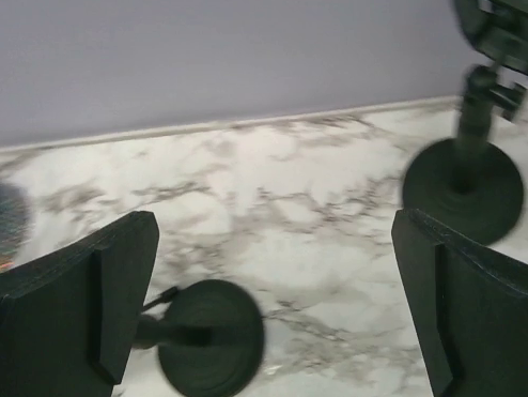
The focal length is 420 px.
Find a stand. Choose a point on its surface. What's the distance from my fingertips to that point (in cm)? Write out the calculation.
Where the fingertips would meet: pixel (274, 219), depth ≈ 14.9 cm
Stand: pixel (208, 335), depth ≈ 38.8 cm
Ahead = object depth - fingertip depth = 38.8 - 14.9 = 23.9 cm
Right of the fingertips ≈ -7.0 cm
Down from the fingertips ≈ 13.9 cm
Total distance = √(ahead² + right² + down²) = √(23.9² + (-7.0)² + 13.9²) = 28.5 cm
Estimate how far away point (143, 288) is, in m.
0.134
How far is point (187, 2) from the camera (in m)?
0.345
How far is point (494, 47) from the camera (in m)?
0.233
